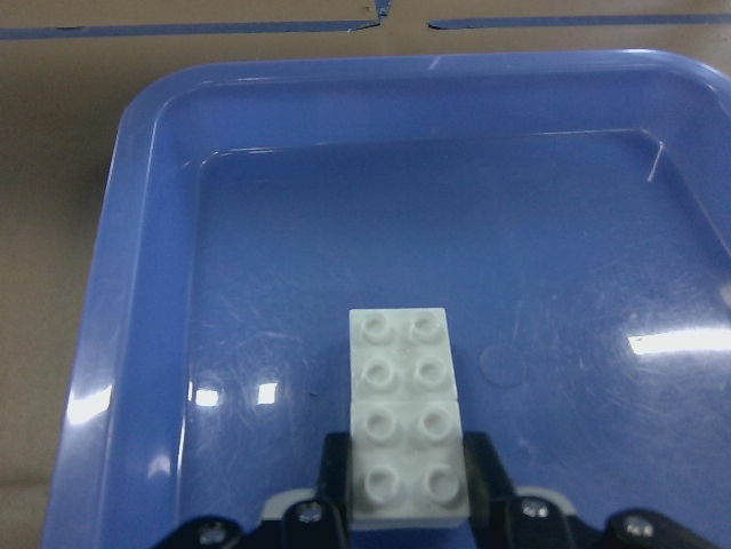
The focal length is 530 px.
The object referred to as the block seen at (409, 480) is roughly 6.5 cm long.
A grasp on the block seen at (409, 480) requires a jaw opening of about 3.1 cm.
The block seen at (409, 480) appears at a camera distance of 14.3 cm.
